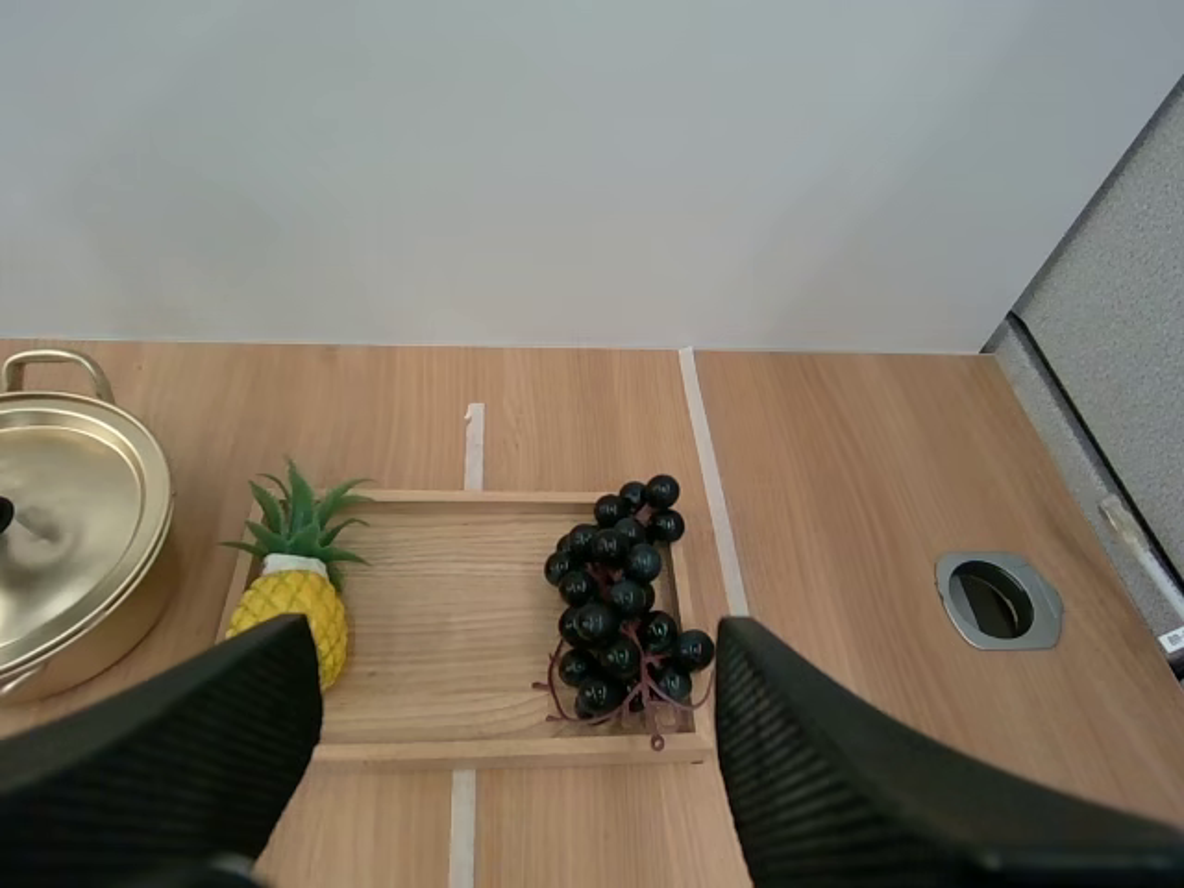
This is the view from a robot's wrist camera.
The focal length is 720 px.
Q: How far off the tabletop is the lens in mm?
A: ~401 millimetres
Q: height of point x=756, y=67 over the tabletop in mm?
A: ~222 millimetres
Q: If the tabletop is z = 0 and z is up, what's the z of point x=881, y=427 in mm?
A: ~0 millimetres
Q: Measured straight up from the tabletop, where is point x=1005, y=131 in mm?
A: ~194 millimetres
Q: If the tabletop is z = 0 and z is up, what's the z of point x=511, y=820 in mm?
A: ~0 millimetres
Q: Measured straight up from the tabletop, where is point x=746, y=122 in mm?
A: ~190 millimetres
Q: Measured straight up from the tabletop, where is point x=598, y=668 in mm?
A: ~39 millimetres
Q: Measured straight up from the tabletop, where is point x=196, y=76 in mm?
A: ~201 millimetres
